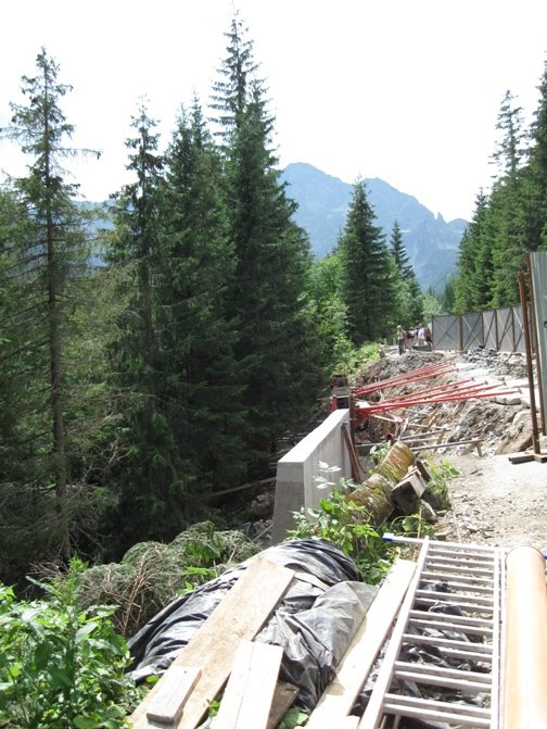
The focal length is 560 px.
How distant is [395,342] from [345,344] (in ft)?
46.0

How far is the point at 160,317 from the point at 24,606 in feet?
46.2

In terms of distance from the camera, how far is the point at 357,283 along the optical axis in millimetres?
36594

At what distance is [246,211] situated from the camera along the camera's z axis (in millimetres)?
21062

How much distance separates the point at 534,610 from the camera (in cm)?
302

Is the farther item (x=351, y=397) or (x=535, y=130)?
(x=535, y=130)

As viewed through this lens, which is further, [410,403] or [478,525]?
[410,403]

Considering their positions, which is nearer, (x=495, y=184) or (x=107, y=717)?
(x=107, y=717)

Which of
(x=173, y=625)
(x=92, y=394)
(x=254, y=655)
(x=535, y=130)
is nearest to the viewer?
(x=254, y=655)

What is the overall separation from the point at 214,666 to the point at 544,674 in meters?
1.56

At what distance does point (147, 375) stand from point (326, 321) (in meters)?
18.3

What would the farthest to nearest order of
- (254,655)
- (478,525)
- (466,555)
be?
(478,525) → (466,555) → (254,655)

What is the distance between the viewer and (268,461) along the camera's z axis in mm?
19844

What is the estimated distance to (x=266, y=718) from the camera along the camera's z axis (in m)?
2.43

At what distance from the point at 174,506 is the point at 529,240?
28322 mm

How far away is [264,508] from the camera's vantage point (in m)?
16.7

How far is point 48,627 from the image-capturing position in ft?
7.98

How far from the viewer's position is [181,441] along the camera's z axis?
54.9ft

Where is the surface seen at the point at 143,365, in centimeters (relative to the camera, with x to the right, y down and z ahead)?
(-364, 3, 1569)

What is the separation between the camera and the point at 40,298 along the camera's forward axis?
12352mm

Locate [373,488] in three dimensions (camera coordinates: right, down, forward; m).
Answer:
(1.10, 1.36, 6.12)

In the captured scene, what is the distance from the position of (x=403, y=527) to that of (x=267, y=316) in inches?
578

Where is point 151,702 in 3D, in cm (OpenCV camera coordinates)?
(-56, 154, 254)
